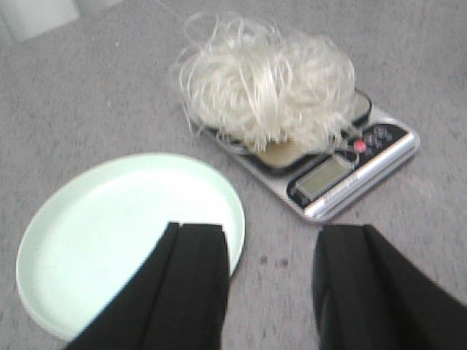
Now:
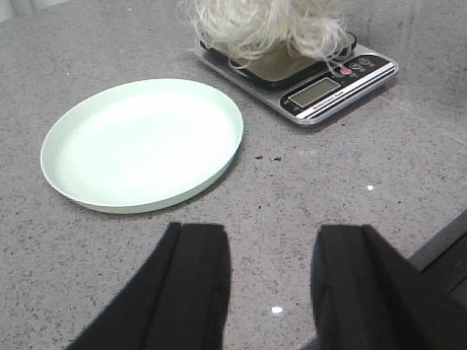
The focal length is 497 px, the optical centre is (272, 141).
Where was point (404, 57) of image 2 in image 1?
[425, 117]
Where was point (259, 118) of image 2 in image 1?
[262, 203]
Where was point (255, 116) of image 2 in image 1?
[257, 200]
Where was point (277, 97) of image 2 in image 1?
[283, 184]
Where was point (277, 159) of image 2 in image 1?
[283, 264]
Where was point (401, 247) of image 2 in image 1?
out of view
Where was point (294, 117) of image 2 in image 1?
[303, 213]
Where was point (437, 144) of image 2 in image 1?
[464, 246]
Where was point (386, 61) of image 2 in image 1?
[405, 131]
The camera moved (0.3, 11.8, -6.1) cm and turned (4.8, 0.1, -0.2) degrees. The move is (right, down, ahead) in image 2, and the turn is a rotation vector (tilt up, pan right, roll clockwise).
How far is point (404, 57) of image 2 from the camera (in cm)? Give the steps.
Match in image 1: (425, 117)
Lens distortion: small
Without the rotation = (425, 117) rotated by (-4.8, -0.1, 0.2) degrees = (424, 159)
Disparity in y = 159 − 57 = 102 px
Pixels from centre = 159 − 141 = 18 px
Depth = (focal length × move down − pixels from centre × move ahead) / disparity = (497 × 11.8 − 18 × (-6.1)) / 102 = (5864.6 − (-109.8)) / 102 = 5974.4 / 102 = 58.6 cm
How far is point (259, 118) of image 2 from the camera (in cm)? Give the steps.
Match in image 1: (262, 203)
Lens distortion: small
Without the rotation = (262, 203) rotated by (-4.8, -0.1, 0.2) degrees = (261, 246)
Disparity in y = 246 − 118 = 128 px
Pixels from centre = 246 − 141 = 105 px
Depth = (focal length × move down − pixels from centre × move ahead) / disparity = (497 × 11.8 − 105 × (-6.1)) / 128 = (5864.6 − (-640.5)) / 128 = 6505.1 / 128 = 50.8 cm
